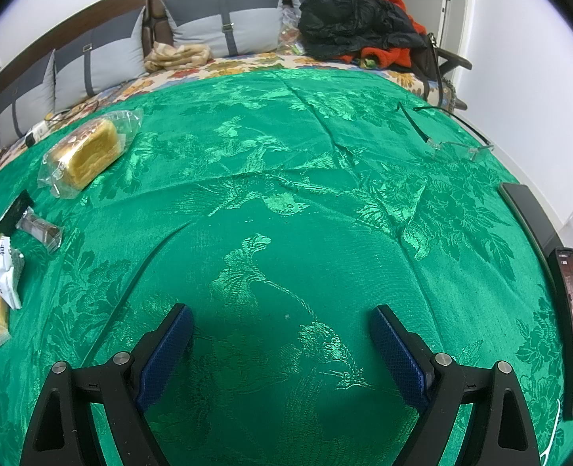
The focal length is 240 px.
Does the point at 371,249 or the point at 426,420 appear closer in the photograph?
the point at 426,420

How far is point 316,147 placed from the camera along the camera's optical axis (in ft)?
0.687

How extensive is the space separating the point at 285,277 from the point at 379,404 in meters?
0.081

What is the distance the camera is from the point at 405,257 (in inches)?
5.37

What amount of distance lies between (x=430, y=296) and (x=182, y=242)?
0.494 ft

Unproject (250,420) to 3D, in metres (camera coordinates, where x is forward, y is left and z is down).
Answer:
(0.082, 0.015, 0.080)

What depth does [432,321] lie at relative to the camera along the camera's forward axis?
0.110 meters

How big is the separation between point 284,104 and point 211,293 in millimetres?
249

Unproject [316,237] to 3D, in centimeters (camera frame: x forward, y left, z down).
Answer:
(14.5, -1.8, 0.3)

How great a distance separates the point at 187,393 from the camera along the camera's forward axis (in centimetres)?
8.7

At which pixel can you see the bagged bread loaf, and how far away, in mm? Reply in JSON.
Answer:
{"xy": [83, 153], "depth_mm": 166}

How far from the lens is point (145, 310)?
11.2 cm

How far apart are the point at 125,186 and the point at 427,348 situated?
23.5 centimetres

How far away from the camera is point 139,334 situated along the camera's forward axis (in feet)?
0.338

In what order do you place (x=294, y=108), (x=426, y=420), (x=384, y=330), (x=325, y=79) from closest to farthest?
(x=426, y=420)
(x=384, y=330)
(x=294, y=108)
(x=325, y=79)

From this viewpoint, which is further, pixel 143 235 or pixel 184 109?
pixel 184 109

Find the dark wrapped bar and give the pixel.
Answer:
[40,229]

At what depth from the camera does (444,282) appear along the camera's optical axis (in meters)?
0.125

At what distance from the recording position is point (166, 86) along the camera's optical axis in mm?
620
